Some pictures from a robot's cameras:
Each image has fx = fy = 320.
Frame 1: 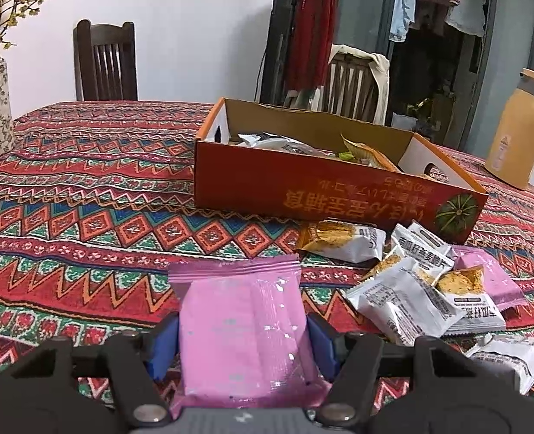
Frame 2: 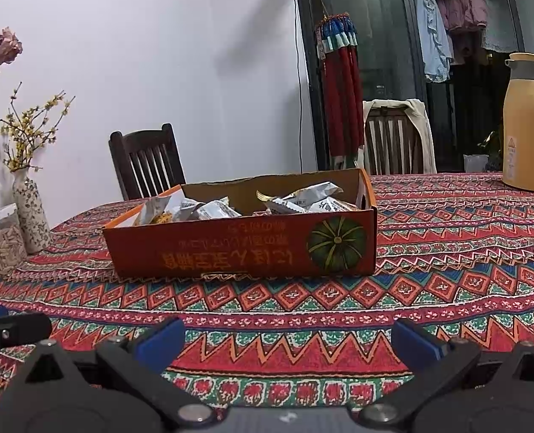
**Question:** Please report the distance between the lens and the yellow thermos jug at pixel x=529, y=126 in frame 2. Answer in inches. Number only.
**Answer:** 18.5

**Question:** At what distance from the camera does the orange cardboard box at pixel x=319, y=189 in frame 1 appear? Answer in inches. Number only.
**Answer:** 12.0

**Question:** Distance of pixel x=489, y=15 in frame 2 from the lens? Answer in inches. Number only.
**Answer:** 73.7

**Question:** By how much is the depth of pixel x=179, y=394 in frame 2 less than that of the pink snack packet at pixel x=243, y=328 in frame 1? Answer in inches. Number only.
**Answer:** 2.9

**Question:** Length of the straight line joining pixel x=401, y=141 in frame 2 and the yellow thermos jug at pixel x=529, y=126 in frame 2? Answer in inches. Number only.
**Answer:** 45.6

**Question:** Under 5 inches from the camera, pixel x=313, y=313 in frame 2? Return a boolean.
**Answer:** False

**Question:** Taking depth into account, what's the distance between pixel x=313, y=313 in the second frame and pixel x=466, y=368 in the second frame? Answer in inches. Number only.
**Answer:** 7.9

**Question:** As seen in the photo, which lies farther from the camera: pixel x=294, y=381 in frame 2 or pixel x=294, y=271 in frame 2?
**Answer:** pixel x=294, y=271 in frame 2

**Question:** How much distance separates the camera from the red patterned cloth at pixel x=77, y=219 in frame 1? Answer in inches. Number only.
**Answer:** 10.5

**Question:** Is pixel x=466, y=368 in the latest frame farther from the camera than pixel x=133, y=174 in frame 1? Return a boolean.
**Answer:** False

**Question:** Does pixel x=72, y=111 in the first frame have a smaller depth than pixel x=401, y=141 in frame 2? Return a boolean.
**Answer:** True

